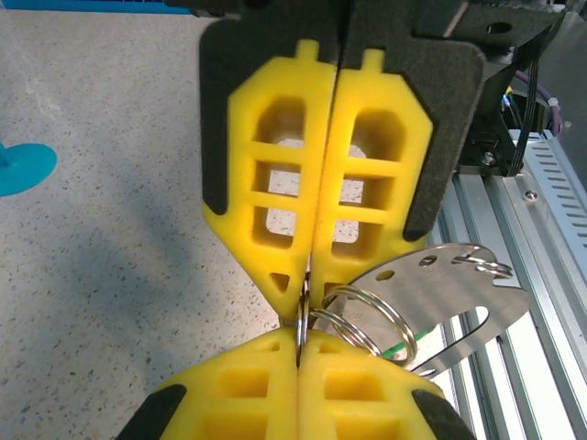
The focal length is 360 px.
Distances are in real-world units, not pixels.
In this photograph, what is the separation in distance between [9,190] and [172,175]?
0.498ft

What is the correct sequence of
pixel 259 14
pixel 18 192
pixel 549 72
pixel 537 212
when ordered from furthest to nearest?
pixel 549 72
pixel 18 192
pixel 537 212
pixel 259 14

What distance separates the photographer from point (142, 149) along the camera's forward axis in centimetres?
37.1

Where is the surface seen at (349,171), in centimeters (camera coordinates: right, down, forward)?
(1.2, -1.0, 7.4)

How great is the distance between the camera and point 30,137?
383mm

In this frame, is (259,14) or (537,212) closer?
(259,14)

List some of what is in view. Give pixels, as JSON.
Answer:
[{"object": "keyring", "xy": [463, 292]}, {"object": "thin split ring", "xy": [365, 320]}]

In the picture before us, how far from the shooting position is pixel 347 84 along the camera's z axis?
0.219 ft

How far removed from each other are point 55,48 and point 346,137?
24.02 inches

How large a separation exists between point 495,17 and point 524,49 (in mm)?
284

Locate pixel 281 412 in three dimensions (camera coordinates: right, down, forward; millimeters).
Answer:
(-2, 31, 57)

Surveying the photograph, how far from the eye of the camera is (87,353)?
240 mm

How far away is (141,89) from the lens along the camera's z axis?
441mm

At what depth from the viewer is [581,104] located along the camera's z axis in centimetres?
41.5

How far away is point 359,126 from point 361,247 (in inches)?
1.12

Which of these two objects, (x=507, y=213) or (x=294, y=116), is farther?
(x=507, y=213)

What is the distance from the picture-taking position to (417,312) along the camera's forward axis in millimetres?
92

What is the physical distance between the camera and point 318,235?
80mm
